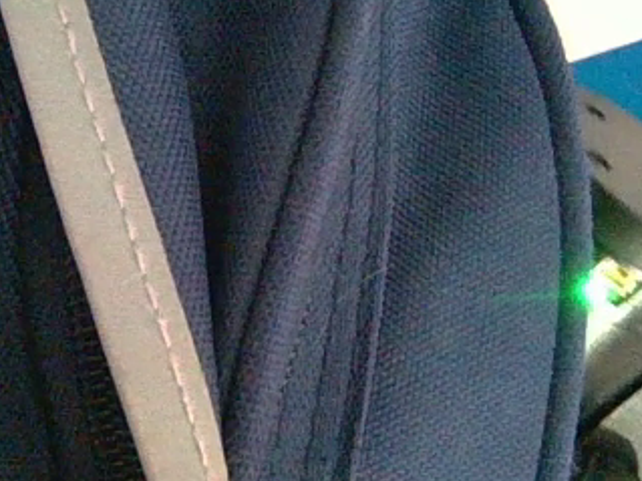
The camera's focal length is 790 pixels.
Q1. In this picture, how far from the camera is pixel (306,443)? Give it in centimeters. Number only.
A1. 10.0

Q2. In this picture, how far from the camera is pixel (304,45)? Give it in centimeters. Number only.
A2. 10.2

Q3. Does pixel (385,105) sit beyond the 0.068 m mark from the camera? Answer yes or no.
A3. Yes.

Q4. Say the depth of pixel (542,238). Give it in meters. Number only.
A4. 0.114

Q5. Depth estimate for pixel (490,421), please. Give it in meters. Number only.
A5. 0.112

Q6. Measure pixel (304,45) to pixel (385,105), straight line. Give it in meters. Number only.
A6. 0.016

